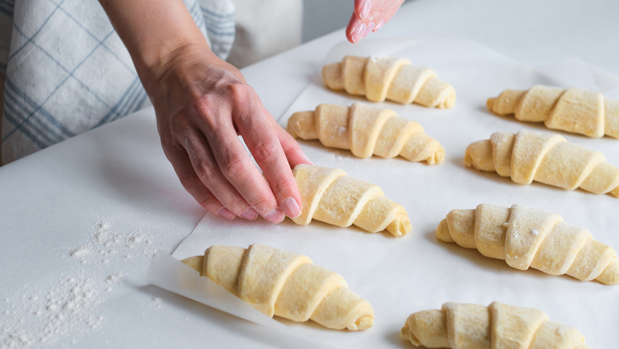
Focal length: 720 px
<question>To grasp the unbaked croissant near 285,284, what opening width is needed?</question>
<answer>4.3 cm</answer>
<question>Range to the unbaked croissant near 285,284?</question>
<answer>45.4 cm</answer>
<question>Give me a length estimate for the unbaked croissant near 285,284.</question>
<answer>12.3 cm</answer>
